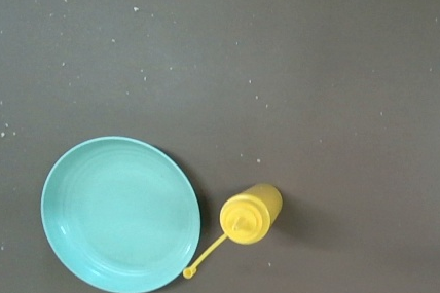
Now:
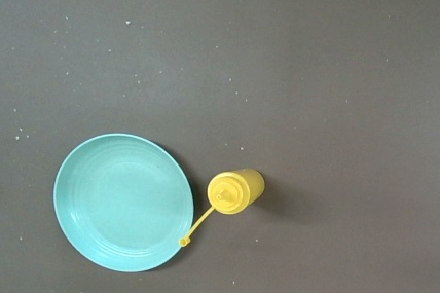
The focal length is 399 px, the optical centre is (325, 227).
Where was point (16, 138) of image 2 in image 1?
[2, 134]
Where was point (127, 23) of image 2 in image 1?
[135, 9]
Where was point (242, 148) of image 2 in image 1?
[258, 160]
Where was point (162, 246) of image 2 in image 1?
[163, 266]
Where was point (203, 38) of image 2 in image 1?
[221, 32]
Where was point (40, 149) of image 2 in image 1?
[28, 149]
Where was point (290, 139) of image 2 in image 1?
[314, 153]
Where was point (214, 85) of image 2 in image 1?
[231, 87]
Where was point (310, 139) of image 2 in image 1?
[338, 154]
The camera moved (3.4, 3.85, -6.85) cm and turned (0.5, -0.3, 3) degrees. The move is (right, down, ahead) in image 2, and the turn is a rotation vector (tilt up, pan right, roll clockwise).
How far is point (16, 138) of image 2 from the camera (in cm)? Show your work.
Match in image 1: (2, 134)
Lens distortion: too large to triangulate
Depth: about 56.9 cm
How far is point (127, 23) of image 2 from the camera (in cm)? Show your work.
Match in image 1: (135, 9)
Lens distortion: small
With the camera's turn undone = (135, 9) rotated by (-0.5, 0.3, -3) degrees = (127, 24)
Parallax in y = 24 - 23 = 1 px, too small to triangulate
Depth: about 54.0 cm
